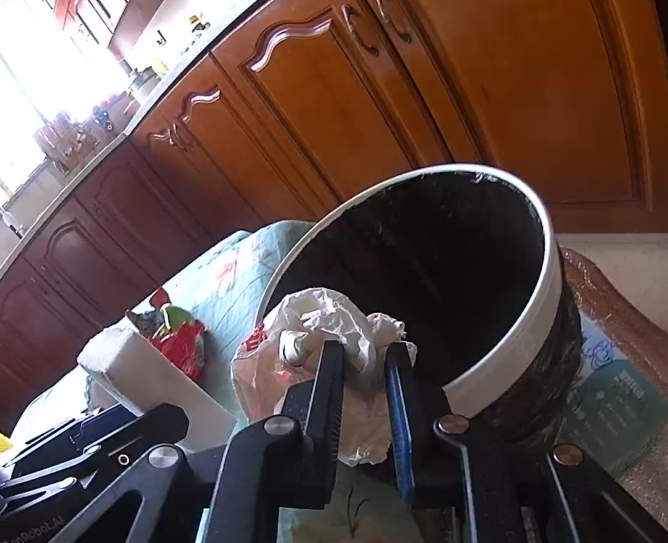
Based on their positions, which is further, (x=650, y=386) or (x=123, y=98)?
(x=123, y=98)

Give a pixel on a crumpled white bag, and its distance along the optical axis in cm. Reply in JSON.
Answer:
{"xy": [327, 325], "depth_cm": 12.8}

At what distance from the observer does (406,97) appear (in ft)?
2.140

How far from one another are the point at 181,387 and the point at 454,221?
0.227 m

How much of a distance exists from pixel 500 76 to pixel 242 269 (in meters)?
0.501

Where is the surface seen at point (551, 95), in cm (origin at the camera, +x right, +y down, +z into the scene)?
(34.8, -28.2, 49.3)

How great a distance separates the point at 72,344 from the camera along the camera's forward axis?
133.4 centimetres

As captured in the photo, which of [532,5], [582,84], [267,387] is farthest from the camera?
[582,84]

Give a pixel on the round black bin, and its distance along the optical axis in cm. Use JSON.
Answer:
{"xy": [500, 374], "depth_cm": 14.9}

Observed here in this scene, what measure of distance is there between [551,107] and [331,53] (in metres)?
0.421

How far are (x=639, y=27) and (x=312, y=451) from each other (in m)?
0.611

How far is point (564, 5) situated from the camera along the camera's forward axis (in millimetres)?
362

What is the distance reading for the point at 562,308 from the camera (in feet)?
0.565

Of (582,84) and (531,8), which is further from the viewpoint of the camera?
(582,84)

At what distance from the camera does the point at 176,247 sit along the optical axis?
5.385ft

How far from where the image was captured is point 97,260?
4.610 feet

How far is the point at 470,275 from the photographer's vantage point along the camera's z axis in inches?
12.21

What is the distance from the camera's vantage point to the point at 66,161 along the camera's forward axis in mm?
1527

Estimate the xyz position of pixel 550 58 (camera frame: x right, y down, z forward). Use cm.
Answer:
(32.8, -32.4, 44.5)
